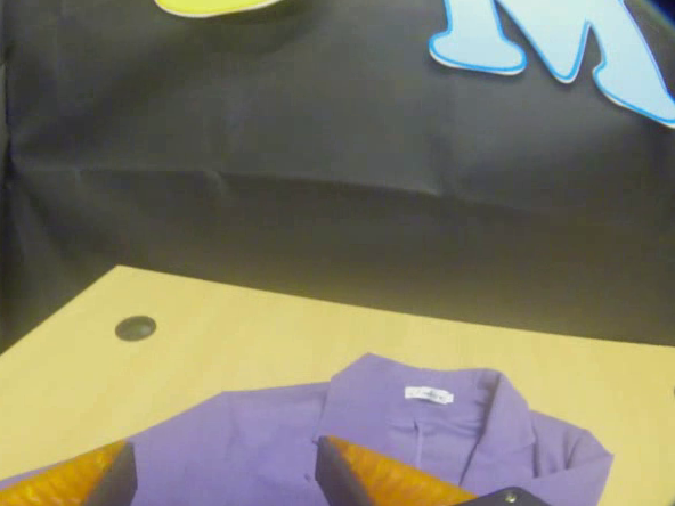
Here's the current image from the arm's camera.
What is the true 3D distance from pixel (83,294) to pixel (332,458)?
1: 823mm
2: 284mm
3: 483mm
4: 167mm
3: 483mm

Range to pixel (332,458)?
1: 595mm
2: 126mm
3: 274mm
2: 126mm

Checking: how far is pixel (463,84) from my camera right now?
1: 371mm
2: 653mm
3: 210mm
1: 371mm

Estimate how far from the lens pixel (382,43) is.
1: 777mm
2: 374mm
2: 374mm

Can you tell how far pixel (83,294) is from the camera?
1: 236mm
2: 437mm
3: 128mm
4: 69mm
2: 437mm

